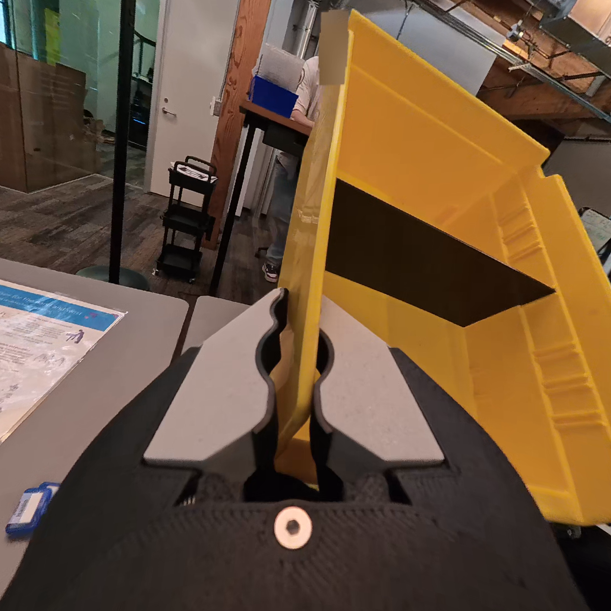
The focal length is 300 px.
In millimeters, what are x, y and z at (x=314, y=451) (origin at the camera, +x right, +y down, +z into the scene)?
(2, 38, 75)

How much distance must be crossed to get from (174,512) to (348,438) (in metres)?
0.037

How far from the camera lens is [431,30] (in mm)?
3888

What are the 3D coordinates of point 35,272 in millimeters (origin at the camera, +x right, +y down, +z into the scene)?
(-503, -58, 541)

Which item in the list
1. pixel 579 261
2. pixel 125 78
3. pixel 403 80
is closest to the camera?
pixel 579 261

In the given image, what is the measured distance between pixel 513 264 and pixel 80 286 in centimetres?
67.2

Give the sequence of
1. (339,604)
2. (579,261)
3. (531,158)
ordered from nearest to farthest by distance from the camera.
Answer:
(339,604) → (579,261) → (531,158)

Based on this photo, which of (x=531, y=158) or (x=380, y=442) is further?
(x=531, y=158)

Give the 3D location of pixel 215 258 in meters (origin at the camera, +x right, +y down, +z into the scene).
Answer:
(-0.810, -0.403, 2.651)

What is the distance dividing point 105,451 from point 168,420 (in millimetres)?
13

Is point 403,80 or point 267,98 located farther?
point 267,98

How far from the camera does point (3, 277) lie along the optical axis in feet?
1.638

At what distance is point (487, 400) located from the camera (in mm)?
235

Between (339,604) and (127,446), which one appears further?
(127,446)

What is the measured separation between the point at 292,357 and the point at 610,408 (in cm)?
20.2

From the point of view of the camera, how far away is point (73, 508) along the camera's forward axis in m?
0.052

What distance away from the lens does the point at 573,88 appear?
4.521m

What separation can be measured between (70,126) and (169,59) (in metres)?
1.210

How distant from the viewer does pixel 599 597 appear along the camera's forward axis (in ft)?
0.863

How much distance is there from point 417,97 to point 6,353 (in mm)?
552

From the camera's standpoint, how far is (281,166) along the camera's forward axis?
7.541ft

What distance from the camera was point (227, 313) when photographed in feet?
2.075

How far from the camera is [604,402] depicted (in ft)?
0.605
